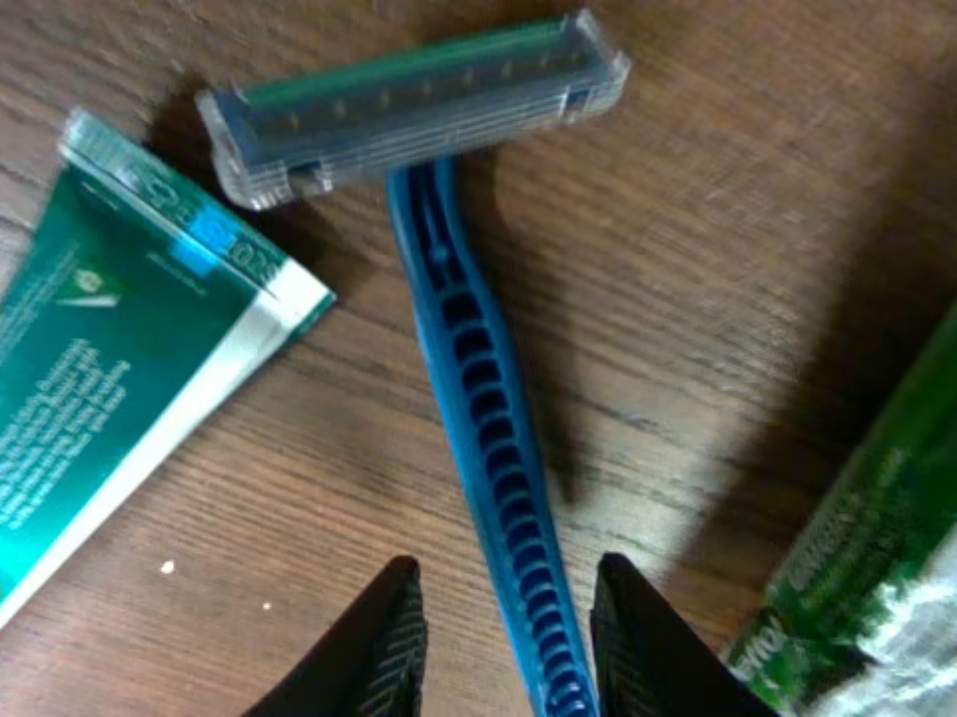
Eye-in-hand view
Input: What lateral offset separates the green toothpaste tube near (156, 301) from the gripper's fingertips? Reply in plain English.
Output: 4.4 centimeters to the left or so.
Input: To aim at the green toothpaste tube near (156, 301), must I shift up or down in what my camera sees? Reply in plain English.
Output: Up in the wrist-cam view.
Input: how far is the green toothpaste tube near (156, 301) in front of gripper along the direction its pointing
Reply in plain English.
Output: About 0.5 centimeters.
